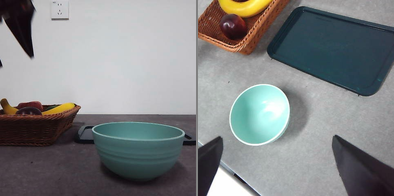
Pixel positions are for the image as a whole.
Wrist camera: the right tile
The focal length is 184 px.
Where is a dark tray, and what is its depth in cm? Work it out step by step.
Location: (335, 49)
Opposite edges: (284, 22), (391, 67)
Size in pixels = √((391 - 284)² + (67 - 22)²) = 116 px
Real size ≈ 27.0 cm
Distance from the camera = focal length × real size / size in pixels = 184 × 27.0 / 116 = 42.8 cm
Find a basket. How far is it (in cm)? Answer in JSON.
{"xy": [205, 30], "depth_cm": 50.8}
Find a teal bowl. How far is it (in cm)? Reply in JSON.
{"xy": [260, 114], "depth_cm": 39.6}
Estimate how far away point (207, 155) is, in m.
0.10
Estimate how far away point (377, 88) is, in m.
0.34
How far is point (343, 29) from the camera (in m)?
0.42
